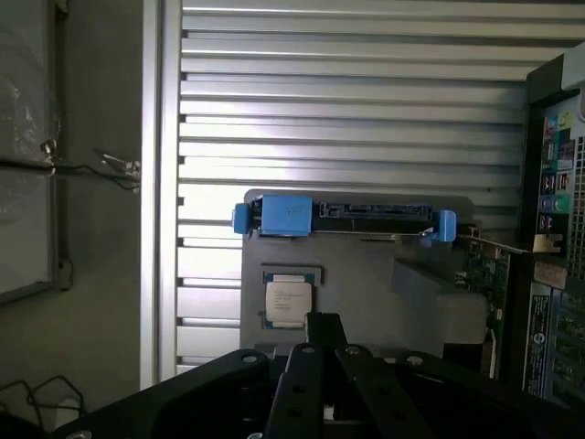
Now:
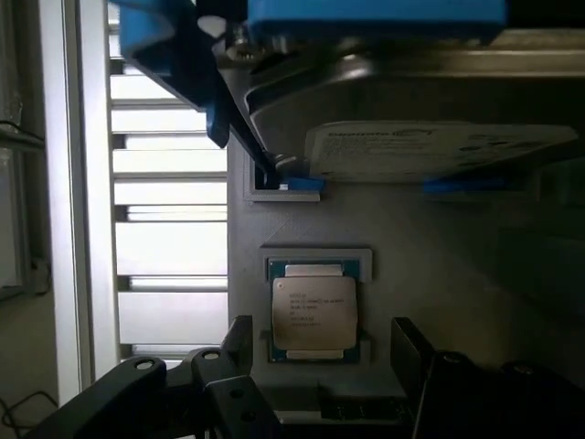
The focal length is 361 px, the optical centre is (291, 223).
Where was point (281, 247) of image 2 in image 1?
[272, 265]
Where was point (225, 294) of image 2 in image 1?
[239, 290]
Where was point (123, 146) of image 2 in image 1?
[183, 203]
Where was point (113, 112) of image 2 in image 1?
[179, 184]
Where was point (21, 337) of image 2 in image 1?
[45, 327]
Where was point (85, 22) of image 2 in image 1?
[166, 133]
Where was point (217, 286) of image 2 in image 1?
[234, 285]
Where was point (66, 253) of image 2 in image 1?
[148, 263]
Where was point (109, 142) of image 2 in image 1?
[176, 201]
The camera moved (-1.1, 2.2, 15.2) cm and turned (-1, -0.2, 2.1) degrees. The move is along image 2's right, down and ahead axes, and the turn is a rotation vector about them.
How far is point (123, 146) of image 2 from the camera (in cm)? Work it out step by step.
In image 1: (183, 203)
Lens distortion: small
With the camera's turn undone = (183, 203) rotated by (1, 0.2, -2.1) degrees = (183, 201)
Parallax in x = 183 - 123 = 60 px
Pixels from centre = 183 - 291 = -108 px
Depth = (focal length * move right - pixels from centre * move ahead) / parallax = (361 * (-1.1) - (-108) * 15.2) / 60 = (-397.1 - (-1641.6)) / 60 = 1244.5 / 60 = 20.7 cm
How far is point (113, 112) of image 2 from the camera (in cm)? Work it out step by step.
In image 1: (179, 184)
Lens distortion: small
With the camera's turn undone = (179, 184) rotated by (1, 0.2, -2.1) degrees = (179, 182)
Parallax in y = 182 - 112 = 70 px
Pixels from centre = 182 - 223 = -41 px
Depth = (focal length * move down - pixels from centre * move ahead) / parallax = (361 * 2.2 - (-41) * 15.2) / 70 = (794.2 - (-623.2)) / 70 = 1417.4 / 70 = 20.2 cm
